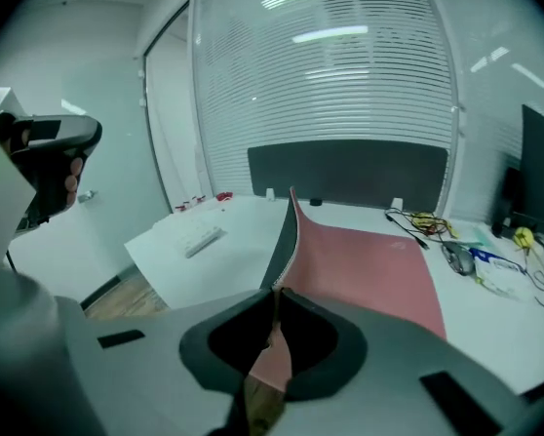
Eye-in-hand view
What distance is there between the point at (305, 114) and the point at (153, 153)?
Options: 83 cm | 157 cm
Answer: 157 cm
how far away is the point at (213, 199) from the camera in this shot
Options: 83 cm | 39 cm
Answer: 83 cm
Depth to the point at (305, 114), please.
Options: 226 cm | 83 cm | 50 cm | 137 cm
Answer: 50 cm
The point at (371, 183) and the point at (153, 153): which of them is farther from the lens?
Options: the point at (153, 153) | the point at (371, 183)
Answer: the point at (153, 153)
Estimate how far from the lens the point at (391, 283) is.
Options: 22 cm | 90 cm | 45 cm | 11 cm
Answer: 22 cm
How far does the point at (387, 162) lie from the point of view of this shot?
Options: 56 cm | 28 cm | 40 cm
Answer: 40 cm
